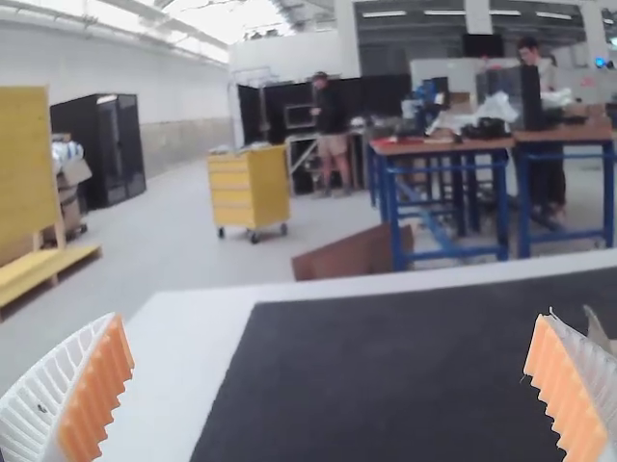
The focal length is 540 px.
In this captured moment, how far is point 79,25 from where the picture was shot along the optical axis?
5.545 m

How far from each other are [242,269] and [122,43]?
4621mm

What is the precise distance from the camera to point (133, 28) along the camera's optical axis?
20.878ft

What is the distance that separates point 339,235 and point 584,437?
4301 mm

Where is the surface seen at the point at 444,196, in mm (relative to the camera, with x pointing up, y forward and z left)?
(373, 4434, -951)

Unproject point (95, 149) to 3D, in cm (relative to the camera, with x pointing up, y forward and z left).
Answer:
(114.0, 597.0, 296.0)

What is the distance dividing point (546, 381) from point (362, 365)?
617 mm

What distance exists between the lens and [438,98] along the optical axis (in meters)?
3.392

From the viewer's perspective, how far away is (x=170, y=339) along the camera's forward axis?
2.823ft

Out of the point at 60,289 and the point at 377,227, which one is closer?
the point at 377,227

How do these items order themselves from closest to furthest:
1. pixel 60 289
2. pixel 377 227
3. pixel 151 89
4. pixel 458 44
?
pixel 377 227, pixel 60 289, pixel 458 44, pixel 151 89

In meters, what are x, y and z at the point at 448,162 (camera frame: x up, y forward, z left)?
(0.482, 3.177, -0.711)

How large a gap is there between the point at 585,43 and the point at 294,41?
3.870 m

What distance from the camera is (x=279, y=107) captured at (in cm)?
645.5

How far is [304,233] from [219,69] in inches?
184.14

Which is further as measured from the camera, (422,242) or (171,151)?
(171,151)

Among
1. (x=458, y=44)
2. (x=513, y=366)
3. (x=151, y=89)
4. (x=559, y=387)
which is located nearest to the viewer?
(x=559, y=387)

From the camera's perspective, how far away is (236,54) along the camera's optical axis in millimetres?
7101

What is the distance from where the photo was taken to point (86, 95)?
574.3 centimetres

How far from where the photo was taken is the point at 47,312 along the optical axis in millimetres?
3008

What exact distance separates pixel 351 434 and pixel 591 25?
607.5cm

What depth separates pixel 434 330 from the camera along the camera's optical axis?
80.9cm

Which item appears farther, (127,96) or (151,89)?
(151,89)
